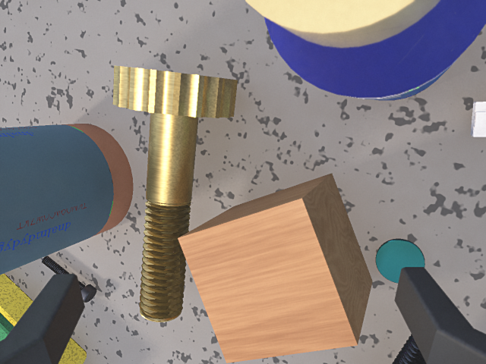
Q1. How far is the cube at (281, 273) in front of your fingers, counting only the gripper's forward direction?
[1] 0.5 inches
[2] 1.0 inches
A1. 2

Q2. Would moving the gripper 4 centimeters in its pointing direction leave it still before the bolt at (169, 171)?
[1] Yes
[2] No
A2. 1

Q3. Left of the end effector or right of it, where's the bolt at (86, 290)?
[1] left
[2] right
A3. 1

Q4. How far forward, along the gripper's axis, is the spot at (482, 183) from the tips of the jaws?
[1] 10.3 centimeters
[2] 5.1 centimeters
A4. 2

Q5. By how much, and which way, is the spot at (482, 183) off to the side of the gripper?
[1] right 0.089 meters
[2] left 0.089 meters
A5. 1

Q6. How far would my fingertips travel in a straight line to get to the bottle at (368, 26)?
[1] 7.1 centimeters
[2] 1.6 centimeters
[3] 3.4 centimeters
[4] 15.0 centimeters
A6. 1

